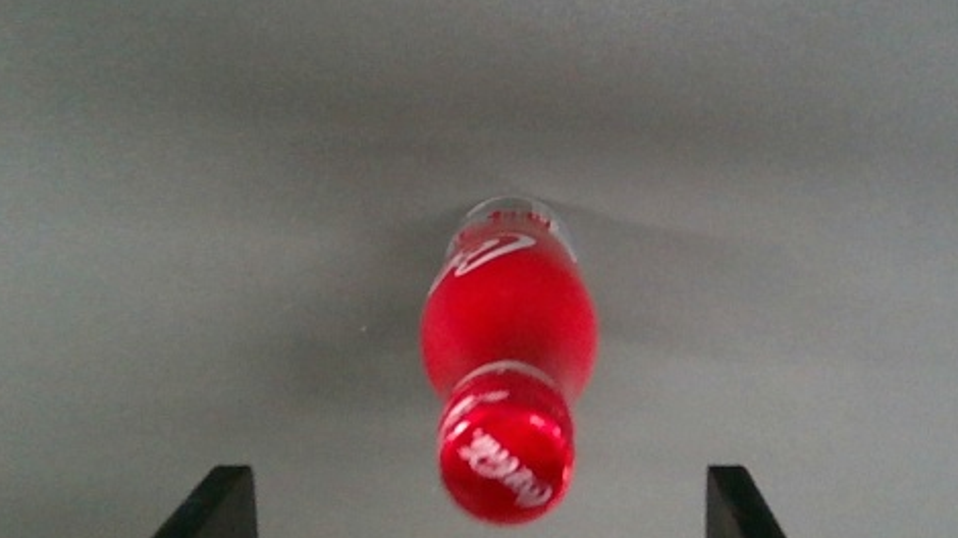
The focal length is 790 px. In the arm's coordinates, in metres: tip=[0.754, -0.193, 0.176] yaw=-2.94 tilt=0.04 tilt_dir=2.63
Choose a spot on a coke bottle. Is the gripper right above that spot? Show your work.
Coke bottle: pixel (508, 375)
Spot straight below the gripper: (471, 479)
Error right in the picture ≈ 0.008 m
Error up in the picture ≈ 0.018 m
Picture right, in the arm's axes = (cos(yaw), sin(yaw)) = (cos(-2.94), sin(-2.94)) = (-0.980, -0.200)
Picture up, in the arm's axes = (-sin(yaw), cos(yaw)) = (0.200, -0.980)
Move = error right × picture right + error up × picture up = 0.008 × (-0.980, -0.200) + 0.018 × (0.200, -0.980) = (-0.004, -0.019) m
New position = tip + move = (0.754, -0.193) + (-0.004, -0.019) = (0.750, -0.212) m
Length of the move = √((-0.004)² + (-0.019)²) = 0.019 m
Lined up (within 0.02 m)? 0.019 < 0.02, so yes
